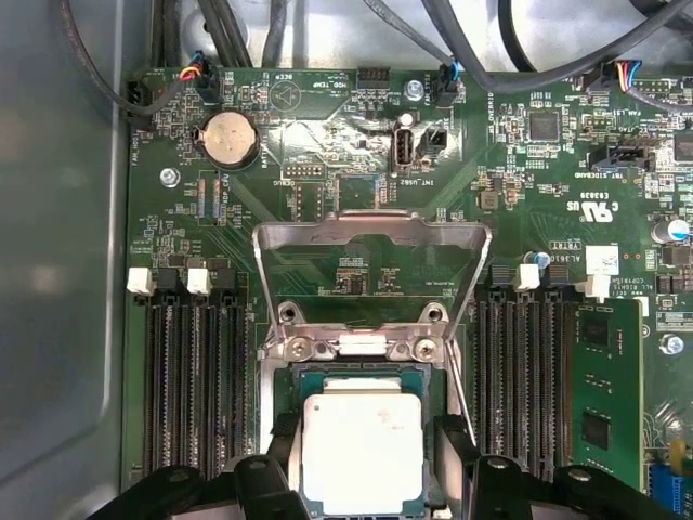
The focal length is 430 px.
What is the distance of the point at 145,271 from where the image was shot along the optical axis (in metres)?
0.146

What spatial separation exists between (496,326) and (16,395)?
0.153m

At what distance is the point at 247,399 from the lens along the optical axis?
0.161 m

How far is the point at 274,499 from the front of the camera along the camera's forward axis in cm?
9.1

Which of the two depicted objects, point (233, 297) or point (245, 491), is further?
point (233, 297)

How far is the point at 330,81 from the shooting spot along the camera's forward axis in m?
0.168

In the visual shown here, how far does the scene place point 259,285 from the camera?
0.538 feet

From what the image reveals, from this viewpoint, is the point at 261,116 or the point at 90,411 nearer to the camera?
the point at 90,411

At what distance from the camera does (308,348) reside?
15.7 cm

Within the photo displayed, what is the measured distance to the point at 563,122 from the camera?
0.554 feet

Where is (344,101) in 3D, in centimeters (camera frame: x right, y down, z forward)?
(0.0, -6.4, 16.8)

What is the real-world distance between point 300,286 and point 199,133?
0.222ft

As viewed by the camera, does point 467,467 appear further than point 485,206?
No

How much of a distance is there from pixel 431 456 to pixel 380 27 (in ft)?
0.578

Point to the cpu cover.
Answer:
(368, 224)

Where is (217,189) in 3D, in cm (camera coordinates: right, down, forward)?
(-4.9, -2.9, 16.5)

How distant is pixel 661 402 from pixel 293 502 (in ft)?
0.501

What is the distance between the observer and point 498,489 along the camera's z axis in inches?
3.74
